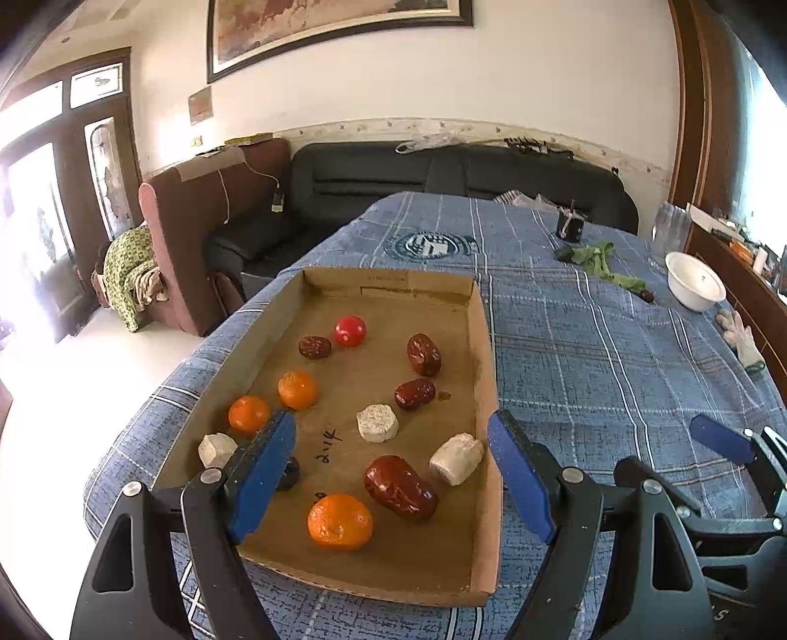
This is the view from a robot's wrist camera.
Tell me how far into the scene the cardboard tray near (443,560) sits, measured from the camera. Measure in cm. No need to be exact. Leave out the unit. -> 14
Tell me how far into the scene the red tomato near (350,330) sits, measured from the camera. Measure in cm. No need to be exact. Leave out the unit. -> 27
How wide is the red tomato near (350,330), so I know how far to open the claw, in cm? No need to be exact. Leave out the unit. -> 3
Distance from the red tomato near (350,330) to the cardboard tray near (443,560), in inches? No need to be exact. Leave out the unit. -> 8
